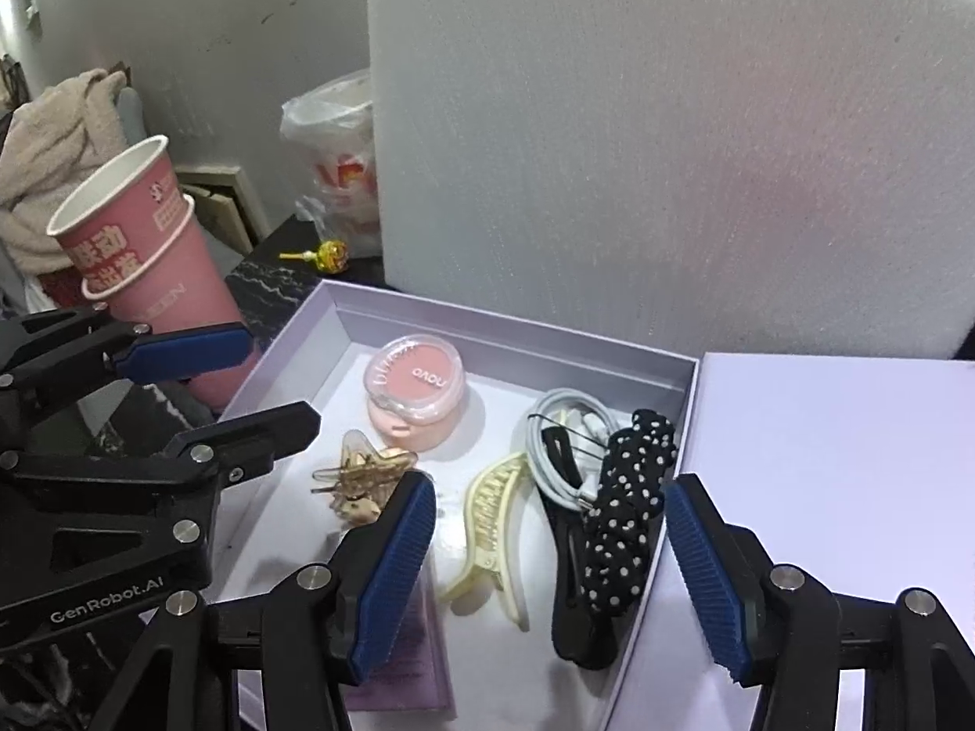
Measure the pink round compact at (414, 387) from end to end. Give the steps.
Real size ≈ 6.3 cm
Edges: (406, 336), (425, 449)
Size in the image = √((425 - 406)² + (449 - 336)²) = 115 px
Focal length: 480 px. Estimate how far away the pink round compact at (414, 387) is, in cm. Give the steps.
Depth = focal length · real size / size in the image = 480 · 6.3 / 115 = 26.3 cm
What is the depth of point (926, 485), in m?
0.132
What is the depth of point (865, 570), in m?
0.124
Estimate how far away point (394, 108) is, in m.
0.246
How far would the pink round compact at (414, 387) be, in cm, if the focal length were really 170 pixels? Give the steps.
Depth = focal length · real size / size in the image = 170 · 6.3 / 115 = 9.3 cm
